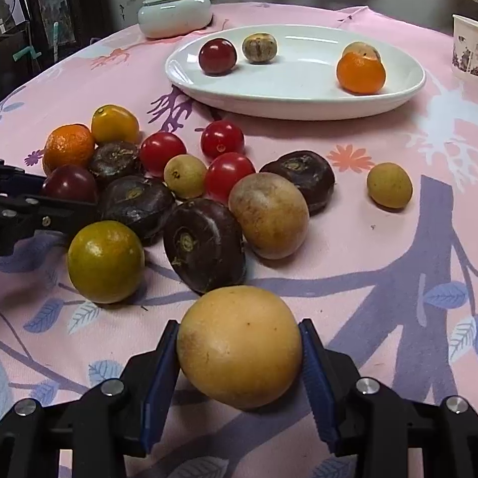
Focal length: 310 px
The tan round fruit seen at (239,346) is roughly 4 cm across.
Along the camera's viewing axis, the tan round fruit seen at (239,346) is 9 cm out.
